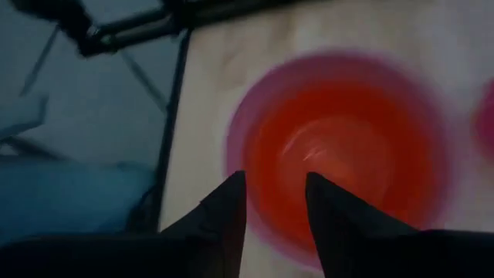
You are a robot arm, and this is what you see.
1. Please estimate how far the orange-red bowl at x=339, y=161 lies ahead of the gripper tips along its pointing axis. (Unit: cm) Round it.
10 cm.
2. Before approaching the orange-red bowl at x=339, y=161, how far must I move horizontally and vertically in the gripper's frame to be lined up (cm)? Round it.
7 cm right; 4 cm down.
